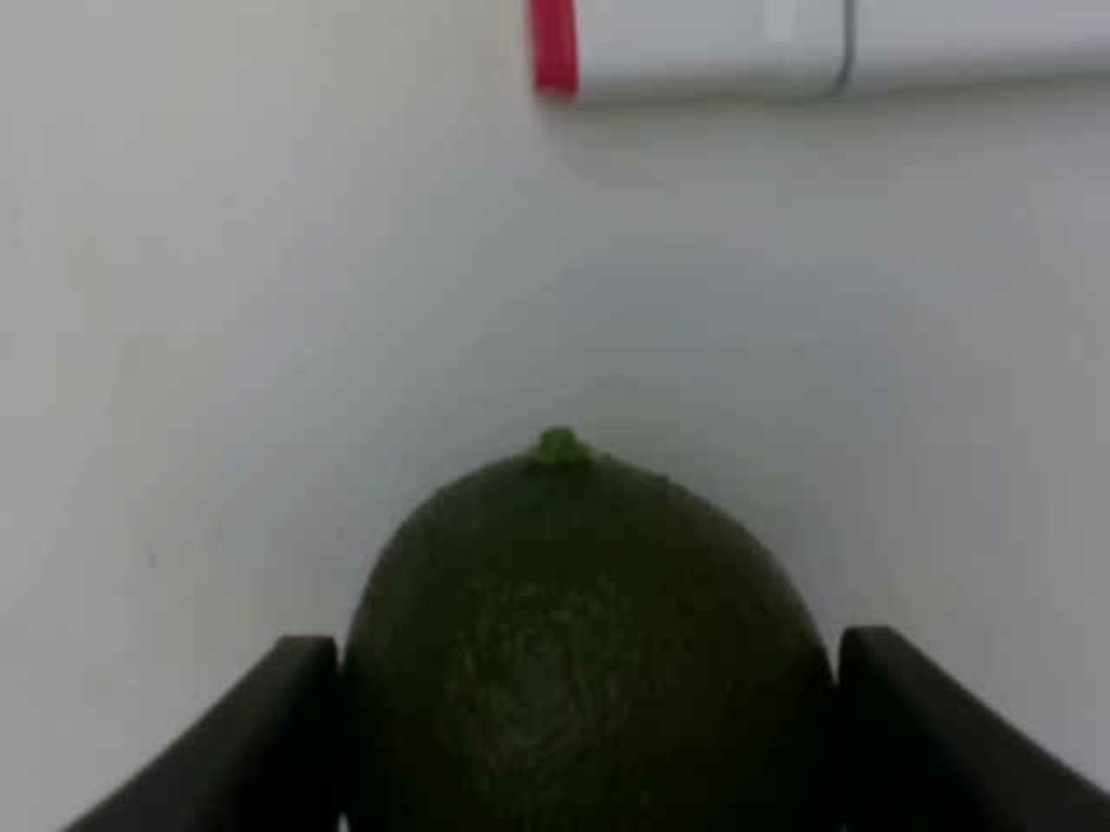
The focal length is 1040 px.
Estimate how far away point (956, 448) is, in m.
0.16
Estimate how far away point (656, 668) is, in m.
0.10
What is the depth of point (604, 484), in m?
0.11
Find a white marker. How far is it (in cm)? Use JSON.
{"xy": [696, 42], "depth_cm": 13.0}
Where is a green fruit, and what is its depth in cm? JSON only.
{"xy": [580, 626], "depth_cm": 9.7}
